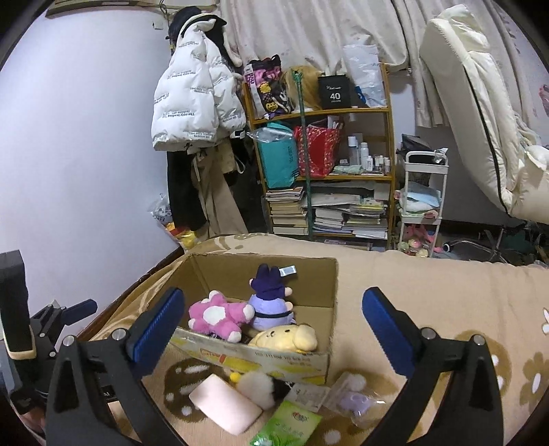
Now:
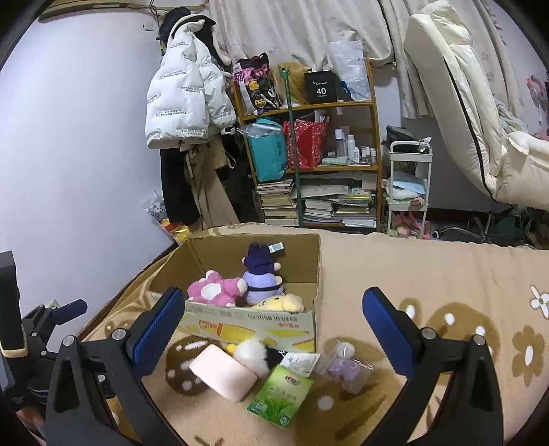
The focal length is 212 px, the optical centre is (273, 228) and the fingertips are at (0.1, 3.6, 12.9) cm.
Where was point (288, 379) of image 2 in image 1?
[296, 415]
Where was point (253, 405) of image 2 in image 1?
[257, 440]
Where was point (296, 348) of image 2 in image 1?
[305, 380]
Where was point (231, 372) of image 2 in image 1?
[233, 404]
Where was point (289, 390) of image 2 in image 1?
[295, 426]
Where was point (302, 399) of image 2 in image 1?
[309, 435]
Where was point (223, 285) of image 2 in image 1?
[228, 310]
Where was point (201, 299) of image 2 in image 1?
[203, 323]
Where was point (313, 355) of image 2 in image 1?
[322, 388]
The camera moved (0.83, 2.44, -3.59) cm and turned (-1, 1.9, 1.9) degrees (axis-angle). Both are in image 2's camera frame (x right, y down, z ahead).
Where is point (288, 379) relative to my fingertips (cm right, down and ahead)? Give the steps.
In image 1: (296, 415)
Lens distortion: too large to triangulate
Estimated depth ≈ 21.0 cm
Right of the camera ≈ 1.9 cm
Down from the camera ≈ 18.4 cm
From the fingertips = (right, down, depth) − fingertips = (1.9, 18.4, 21.0) − (0.1, 3.6, 12.9) = (1.8, 14.8, 8.1) cm
Would the fingertips close on that exact spot? no
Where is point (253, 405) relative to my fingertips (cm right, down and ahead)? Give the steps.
In image 1: (257, 440)
Lens distortion: too large to triangulate
Estimated depth ≈ 18.1 cm
Right of the camera ≈ -2.3 cm
Down from the camera ≈ 20.6 cm
From the fingertips = (right, down, depth) − fingertips = (-2.3, 20.6, 18.1) − (0.1, 3.6, 12.9) = (-2.4, 17.0, 5.2) cm
Would the fingertips close on that exact spot? no
